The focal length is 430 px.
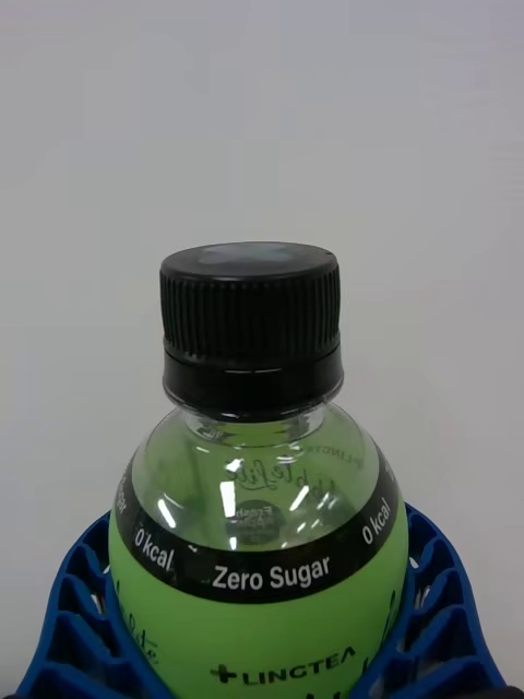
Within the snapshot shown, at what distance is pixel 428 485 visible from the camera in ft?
0.659

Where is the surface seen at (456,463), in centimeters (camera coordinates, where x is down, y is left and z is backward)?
(5.3, -9.2, -19.9)

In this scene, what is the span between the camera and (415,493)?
0.663 feet

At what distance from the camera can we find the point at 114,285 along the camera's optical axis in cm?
20.8

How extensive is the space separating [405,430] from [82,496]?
16.7cm

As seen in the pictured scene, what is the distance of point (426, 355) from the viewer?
19.7 cm

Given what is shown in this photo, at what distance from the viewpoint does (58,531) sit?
0.226m

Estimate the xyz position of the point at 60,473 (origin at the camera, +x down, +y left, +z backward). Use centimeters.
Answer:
(6.4, 10.4, -22.2)

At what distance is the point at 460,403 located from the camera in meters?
0.196

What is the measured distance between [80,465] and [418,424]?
17.0 centimetres

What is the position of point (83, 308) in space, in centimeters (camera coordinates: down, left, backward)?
(-2.1, 8.7, -21.1)

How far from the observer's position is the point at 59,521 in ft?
0.737

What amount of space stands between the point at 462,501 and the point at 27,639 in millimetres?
250

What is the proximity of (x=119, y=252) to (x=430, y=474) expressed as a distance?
18.3 cm

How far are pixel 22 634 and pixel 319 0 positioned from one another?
1.184 ft

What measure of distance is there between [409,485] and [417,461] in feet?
0.040

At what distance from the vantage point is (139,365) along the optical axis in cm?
21.2

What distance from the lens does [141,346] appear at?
211mm
